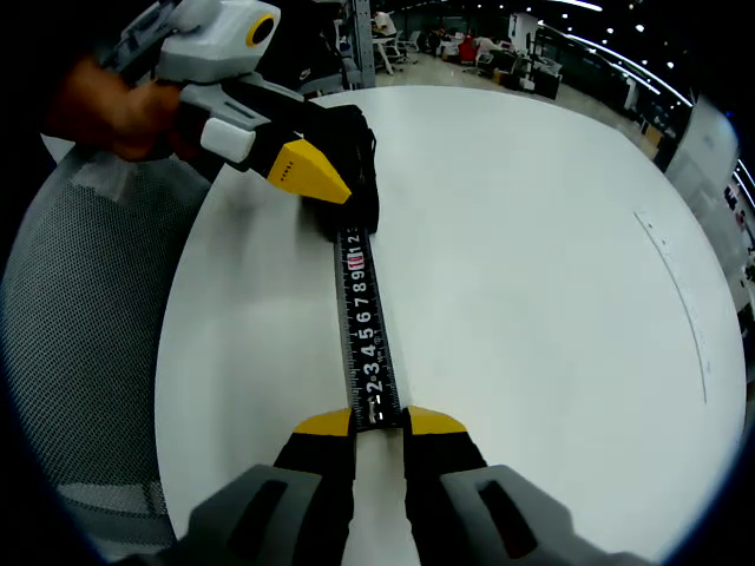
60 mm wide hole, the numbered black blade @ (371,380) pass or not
yes
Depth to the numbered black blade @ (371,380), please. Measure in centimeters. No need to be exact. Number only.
12
